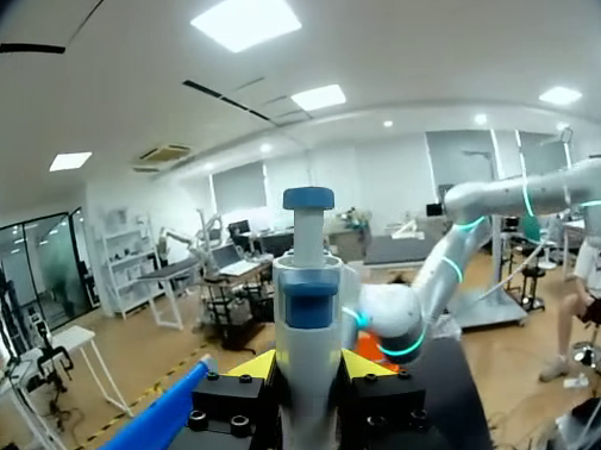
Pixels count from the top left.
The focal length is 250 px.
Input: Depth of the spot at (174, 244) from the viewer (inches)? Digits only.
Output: 199.8
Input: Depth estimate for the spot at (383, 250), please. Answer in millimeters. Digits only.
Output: 2171
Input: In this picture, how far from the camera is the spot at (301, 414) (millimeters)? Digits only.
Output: 78
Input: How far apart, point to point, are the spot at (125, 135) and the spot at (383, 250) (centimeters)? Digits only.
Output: 330.5
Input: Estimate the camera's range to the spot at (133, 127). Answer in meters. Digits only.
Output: 2.427
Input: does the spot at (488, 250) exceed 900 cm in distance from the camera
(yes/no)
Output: No
